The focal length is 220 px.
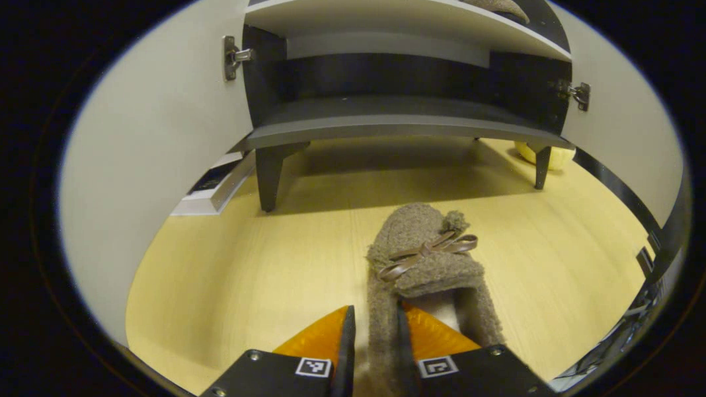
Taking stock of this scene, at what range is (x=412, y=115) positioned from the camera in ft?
0.765

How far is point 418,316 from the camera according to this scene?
4.48 inches

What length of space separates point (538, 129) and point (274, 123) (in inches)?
16.40

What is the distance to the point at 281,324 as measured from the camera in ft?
0.514

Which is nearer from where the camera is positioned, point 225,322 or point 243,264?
point 225,322

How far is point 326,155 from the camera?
0.431 metres

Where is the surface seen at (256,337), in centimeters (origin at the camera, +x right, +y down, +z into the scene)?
(-9.4, 14.6, 14.2)

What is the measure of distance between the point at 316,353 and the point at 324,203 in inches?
9.47

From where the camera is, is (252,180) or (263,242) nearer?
(263,242)

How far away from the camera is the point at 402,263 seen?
137mm

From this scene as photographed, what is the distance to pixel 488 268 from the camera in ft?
0.596

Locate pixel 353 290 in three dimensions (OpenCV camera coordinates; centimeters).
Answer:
(-0.1, 10.0, 18.5)

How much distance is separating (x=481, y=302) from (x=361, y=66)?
18.98 inches

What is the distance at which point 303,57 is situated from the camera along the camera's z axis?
0.335 meters

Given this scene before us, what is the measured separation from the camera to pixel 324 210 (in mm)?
290

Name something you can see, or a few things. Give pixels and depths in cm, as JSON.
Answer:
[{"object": "shoe cabinet", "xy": [400, 124], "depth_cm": 20.6}, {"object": "wooden floor", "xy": [242, 276], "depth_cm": 20.4}]

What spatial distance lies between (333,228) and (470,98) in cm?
46.8
